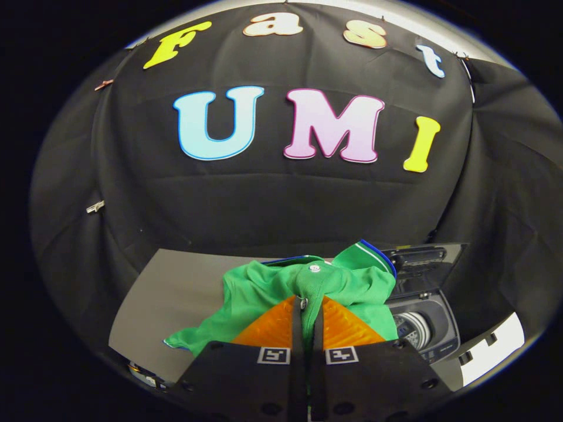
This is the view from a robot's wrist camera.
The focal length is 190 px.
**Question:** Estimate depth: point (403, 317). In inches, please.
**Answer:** Point (403, 317) has a depth from the camera of 16.8 inches.

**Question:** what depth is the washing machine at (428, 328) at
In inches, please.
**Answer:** The distance between the lens and the washing machine at (428, 328) is 14.4 inches.

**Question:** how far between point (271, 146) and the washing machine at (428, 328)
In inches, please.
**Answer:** Taking depth into account, point (271, 146) and the washing machine at (428, 328) are 35.8 inches apart.

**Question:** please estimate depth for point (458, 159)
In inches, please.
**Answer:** The range from the camera to point (458, 159) is 24.3 inches.

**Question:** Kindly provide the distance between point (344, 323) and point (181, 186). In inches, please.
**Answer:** distance from point (344, 323) to point (181, 186) is roughly 30.6 inches

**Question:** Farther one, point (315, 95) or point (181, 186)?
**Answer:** Between point (315, 95) and point (181, 186), the one lying at greater depth is point (181, 186).

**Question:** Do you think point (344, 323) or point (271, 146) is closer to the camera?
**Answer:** Comparing point (344, 323) with point (271, 146), the nearer to the camera is point (344, 323).

